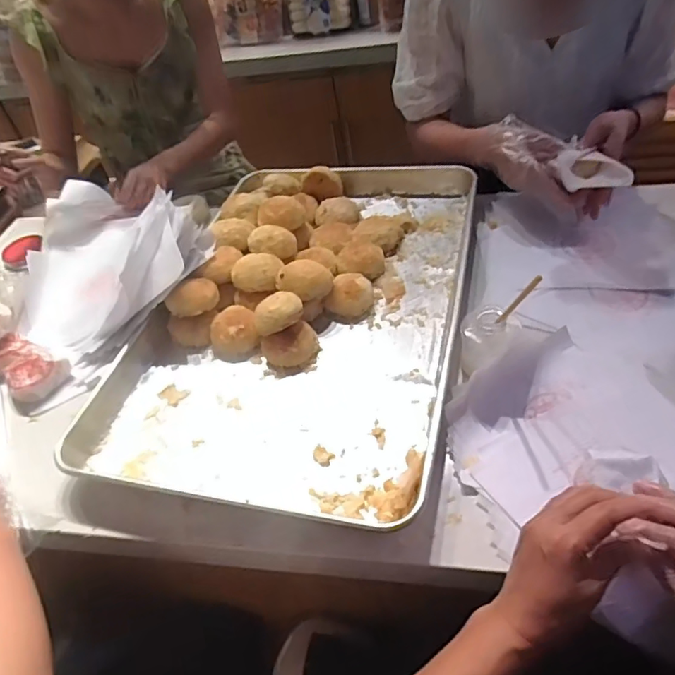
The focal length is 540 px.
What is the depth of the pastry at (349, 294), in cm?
71.8
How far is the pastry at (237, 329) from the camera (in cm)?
70.0
